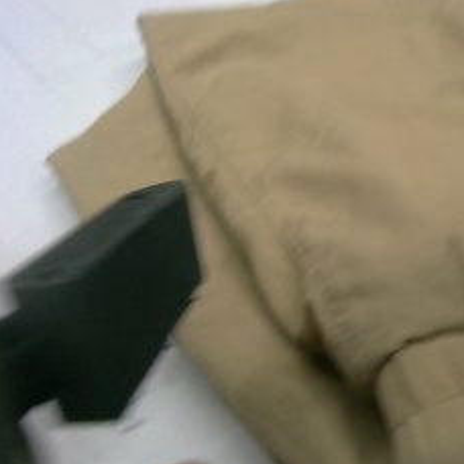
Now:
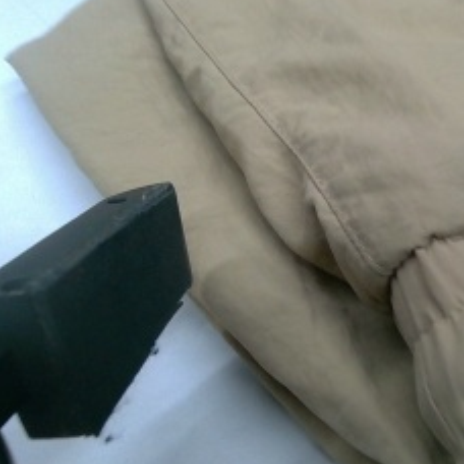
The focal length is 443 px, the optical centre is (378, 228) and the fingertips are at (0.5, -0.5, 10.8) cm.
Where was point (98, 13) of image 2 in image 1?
[125, 116]
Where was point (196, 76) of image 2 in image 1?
[211, 177]
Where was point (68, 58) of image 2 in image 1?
[100, 154]
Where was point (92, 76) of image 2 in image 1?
[121, 169]
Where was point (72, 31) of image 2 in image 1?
[102, 134]
